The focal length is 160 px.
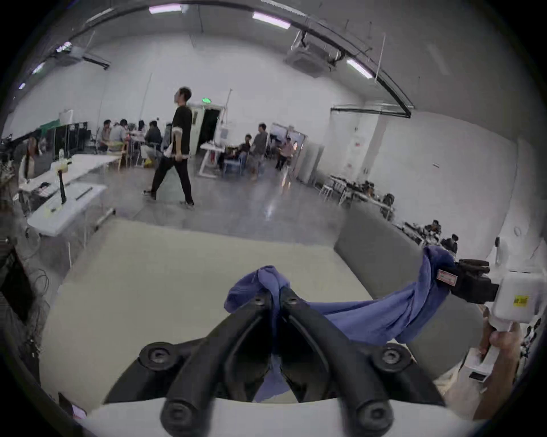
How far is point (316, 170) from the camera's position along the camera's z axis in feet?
22.10

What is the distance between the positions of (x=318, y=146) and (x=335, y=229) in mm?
4111

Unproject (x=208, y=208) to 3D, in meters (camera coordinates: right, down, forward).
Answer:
(-1.088, -0.180, 2.561)

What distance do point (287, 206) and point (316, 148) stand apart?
377.9 cm

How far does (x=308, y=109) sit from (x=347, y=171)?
362.5 cm

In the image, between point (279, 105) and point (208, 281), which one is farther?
point (279, 105)

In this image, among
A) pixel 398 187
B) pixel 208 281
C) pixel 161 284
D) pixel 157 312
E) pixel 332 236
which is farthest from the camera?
pixel 398 187

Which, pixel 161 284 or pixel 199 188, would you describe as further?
pixel 199 188

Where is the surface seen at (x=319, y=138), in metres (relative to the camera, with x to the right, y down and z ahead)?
(2.138, -3.770, 6.802)

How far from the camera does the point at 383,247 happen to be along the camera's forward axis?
1002mm

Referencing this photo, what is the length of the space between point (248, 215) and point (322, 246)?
5.283 feet

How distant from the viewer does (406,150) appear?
498.9 cm

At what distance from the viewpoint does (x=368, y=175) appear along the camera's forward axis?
7031 mm

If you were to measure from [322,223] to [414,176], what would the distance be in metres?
5.01

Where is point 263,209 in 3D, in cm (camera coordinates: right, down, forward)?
(-21.3, -19.4, 323.0)

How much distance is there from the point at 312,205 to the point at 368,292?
3.61 metres

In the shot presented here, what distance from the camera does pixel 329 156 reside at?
7.38 meters

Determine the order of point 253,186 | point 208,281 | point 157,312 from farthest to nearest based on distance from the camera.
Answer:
point 253,186 > point 208,281 > point 157,312

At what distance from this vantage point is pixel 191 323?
1.786ft

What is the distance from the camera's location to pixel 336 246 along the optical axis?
4.840 feet

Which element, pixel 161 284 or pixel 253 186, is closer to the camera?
pixel 161 284

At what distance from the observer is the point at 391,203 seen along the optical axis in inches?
208.53

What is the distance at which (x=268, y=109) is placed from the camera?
18.459 ft
